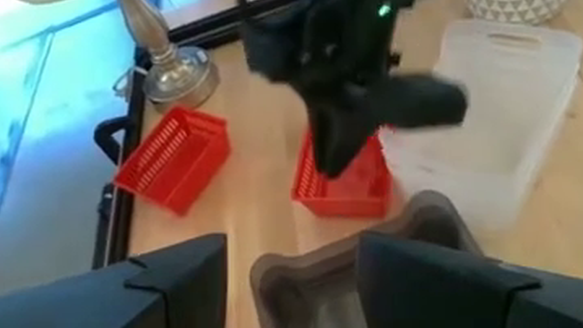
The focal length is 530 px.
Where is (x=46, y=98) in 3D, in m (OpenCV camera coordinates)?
(-1.123, -0.302, 2.315)

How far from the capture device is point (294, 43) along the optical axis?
34.7 centimetres

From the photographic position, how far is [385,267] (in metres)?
0.096

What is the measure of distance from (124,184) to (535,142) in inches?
20.25

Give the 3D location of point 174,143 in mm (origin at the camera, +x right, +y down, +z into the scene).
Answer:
(-169, -29, 747)

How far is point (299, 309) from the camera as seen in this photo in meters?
0.564

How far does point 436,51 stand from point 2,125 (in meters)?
2.148

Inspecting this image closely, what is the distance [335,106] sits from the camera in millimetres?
377

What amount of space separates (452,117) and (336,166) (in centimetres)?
10.6

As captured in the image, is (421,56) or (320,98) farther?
(421,56)

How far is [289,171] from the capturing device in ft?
2.352

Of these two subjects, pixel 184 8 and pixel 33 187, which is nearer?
pixel 184 8

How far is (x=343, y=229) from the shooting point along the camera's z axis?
2.094 feet

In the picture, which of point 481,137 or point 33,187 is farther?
point 33,187

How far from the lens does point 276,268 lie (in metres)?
0.535

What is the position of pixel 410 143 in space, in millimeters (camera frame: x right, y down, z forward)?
(119, -20, 547)

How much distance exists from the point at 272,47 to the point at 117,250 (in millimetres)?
463

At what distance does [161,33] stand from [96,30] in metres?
2.005

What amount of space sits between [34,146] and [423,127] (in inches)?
83.26

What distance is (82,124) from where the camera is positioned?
2127 mm

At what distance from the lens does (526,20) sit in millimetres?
731

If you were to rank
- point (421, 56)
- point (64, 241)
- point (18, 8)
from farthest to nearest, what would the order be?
point (18, 8), point (64, 241), point (421, 56)

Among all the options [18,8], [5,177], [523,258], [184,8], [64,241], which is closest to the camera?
[523,258]
